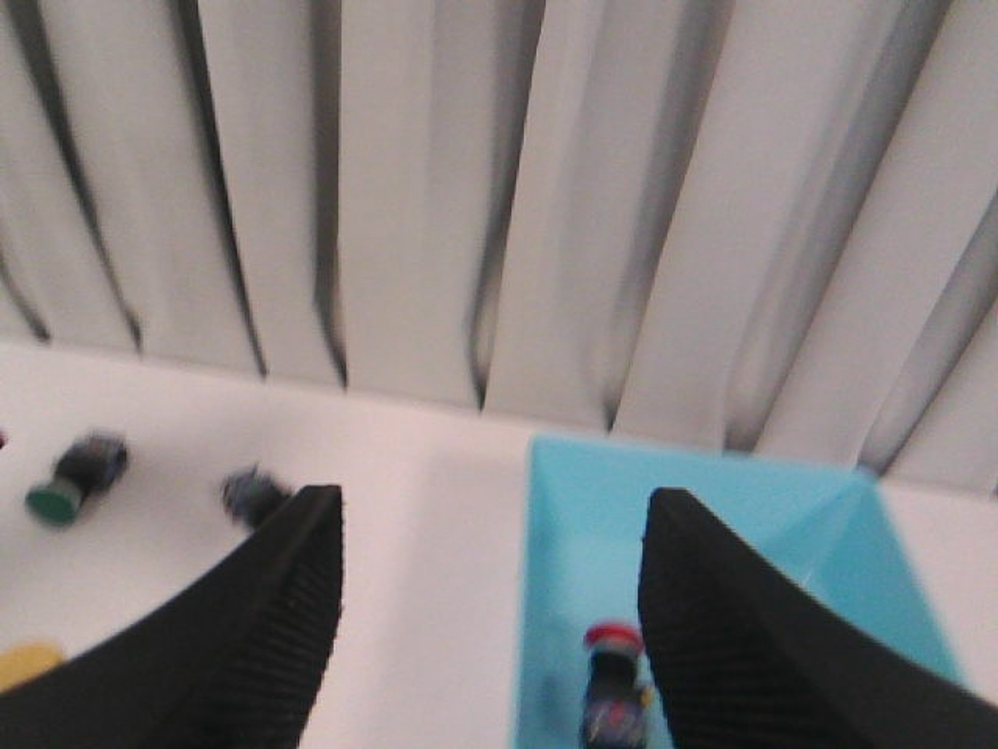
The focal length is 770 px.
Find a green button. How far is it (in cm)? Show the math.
Position in the image: (53, 500)
Endpoints: (32, 488), (76, 511)
Span in pixels = √((76 − 32)² + (511 − 488)²) = 50 px
True span ≈ 3.4 cm
Depth = focal length × true span / span in pixels = 770 × 3.4 / 50 = 52.4 cm
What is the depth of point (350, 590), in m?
0.549
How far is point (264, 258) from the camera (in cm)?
60.7
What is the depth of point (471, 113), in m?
0.512
